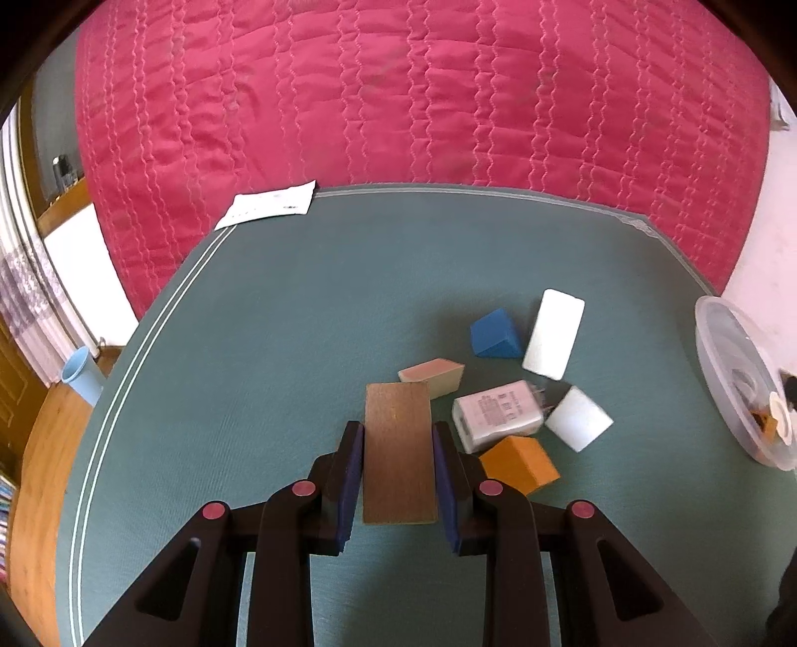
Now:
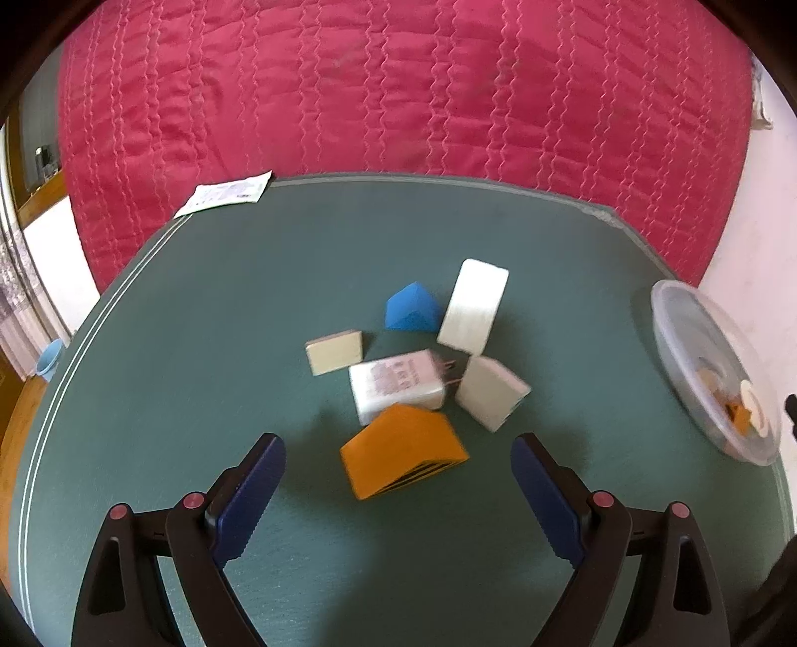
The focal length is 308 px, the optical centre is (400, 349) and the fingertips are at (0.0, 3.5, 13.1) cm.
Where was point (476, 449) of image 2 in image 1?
[564, 468]
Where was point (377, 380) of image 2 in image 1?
[486, 413]
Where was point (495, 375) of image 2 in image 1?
[583, 404]
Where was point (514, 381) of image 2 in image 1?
[602, 408]
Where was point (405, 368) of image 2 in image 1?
[508, 399]
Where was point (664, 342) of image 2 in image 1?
[706, 356]
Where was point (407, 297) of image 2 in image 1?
[493, 325]
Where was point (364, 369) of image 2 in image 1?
[472, 401]
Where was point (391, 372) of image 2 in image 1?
[497, 403]
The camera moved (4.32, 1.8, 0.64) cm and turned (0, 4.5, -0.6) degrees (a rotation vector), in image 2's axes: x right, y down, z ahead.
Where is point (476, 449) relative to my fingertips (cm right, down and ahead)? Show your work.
In image 1: (564, 468)
Lens distortion: too large to triangulate
Depth ≈ 15.1 cm
Right of the camera ≈ 3.9 cm
Down from the camera ≈ 5.2 cm
Offset = (right, down, depth) − fingertips = (3.9, 5.2, 15.1) − (0.0, 3.5, 13.1) = (3.9, 1.7, 2.0) cm
Is that point where the fingertips would close? no
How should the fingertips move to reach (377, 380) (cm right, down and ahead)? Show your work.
In image 1: (486, 413)
Lens distortion: small
With the camera's turn undone = (486, 413) rotated by (0, -4.5, 0.6) degrees = (460, 413)
Shift in x = 460 − 377 = 83 px
Pixels from centre = 460 − 400 = 60 px
Depth = (focal length × move right − pixels from centre × move ahead) / shift = (308 × 4.32 − 60 × 0.64) / 83 = (1330.56 − 38.4) / 83 = 1292.16 / 83 = 15.6 cm
Right of the camera = (x − centre x) × depth / focal length = (377 − 400) × 15.6 / 308 = -1.2 cm
Down from the camera = (y − centre y) × depth / focal length = (380 − 349) × 15.6 / 308 = 1.6 cm
Offset = (right, down, depth) − fingertips = (-1.2, 1.6, 15.6) − (0.0, 3.5, 13.1) = (-1.2, -1.9, 2.5) cm
Is that point where the fingertips would close? no
